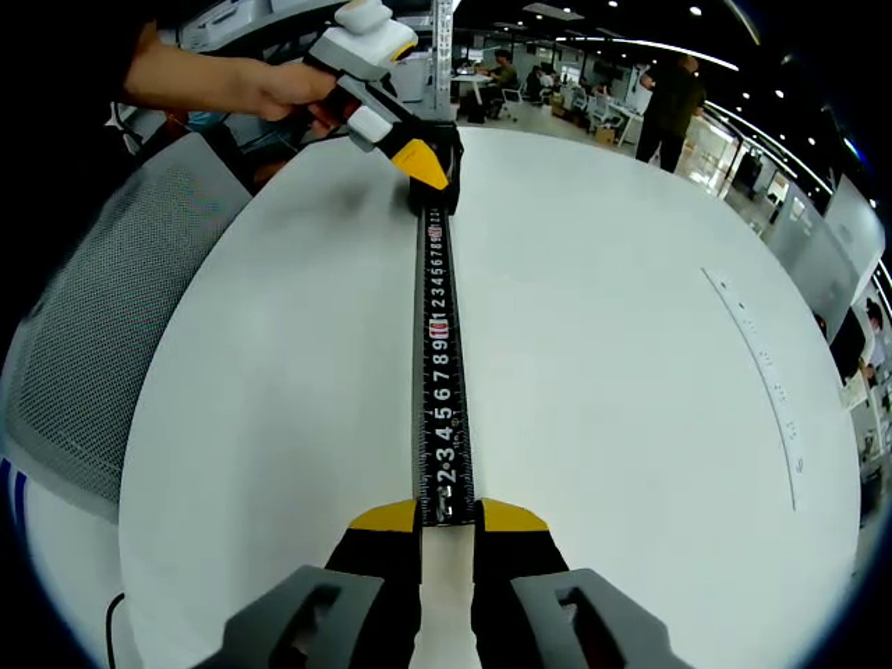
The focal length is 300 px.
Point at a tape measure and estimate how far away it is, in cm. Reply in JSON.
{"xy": [443, 477], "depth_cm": 11.3}
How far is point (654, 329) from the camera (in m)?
0.187
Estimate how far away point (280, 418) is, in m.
0.143
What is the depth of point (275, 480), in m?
0.125
